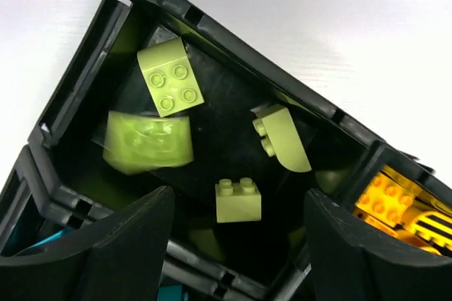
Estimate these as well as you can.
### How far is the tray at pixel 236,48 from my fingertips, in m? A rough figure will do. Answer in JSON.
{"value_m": 0.07}

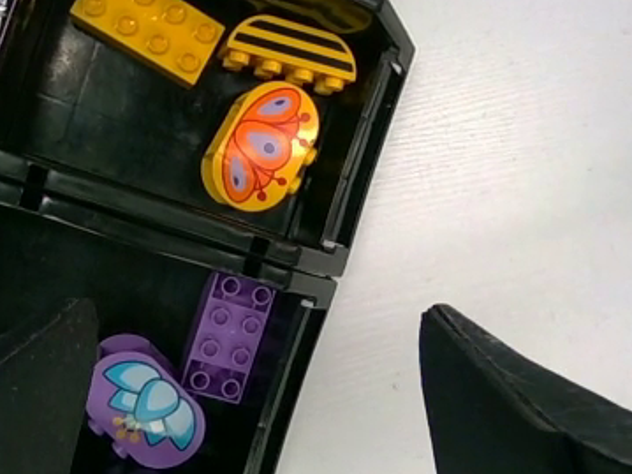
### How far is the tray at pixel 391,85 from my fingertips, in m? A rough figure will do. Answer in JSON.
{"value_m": 0.21}

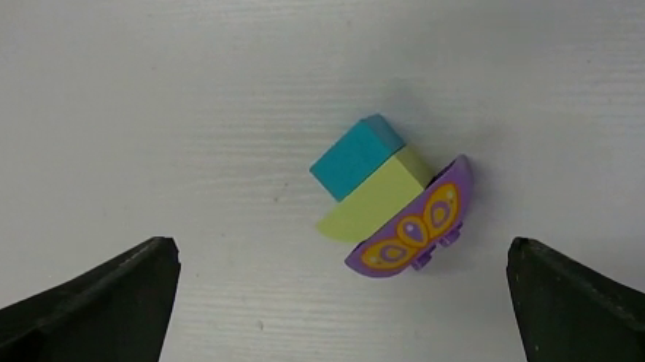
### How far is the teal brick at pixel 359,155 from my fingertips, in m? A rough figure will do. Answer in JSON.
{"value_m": 0.09}

